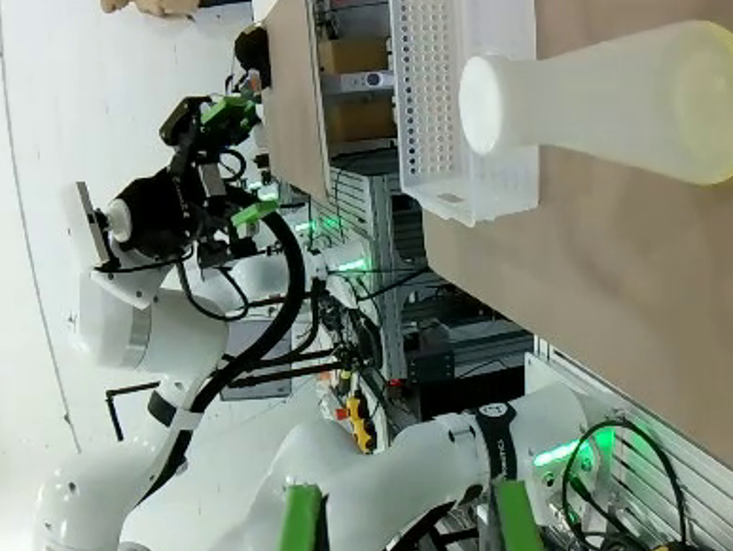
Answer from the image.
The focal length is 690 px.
From where the camera stands, is the spot at 605,332 or the spot at 432,423 closer? -> The spot at 605,332
Compared with the spot at 192,171, is the spot at 434,275 farther from the camera? -> Yes
Calculate the distance from the spot at 432,423 to the spot at 328,459. -> 140 millimeters
The spot at 434,275 and the spot at 605,332: distance? -> 1467 millimeters
Which has the larger distance to the camera, the spot at 328,459 or the spot at 377,264? -> The spot at 377,264
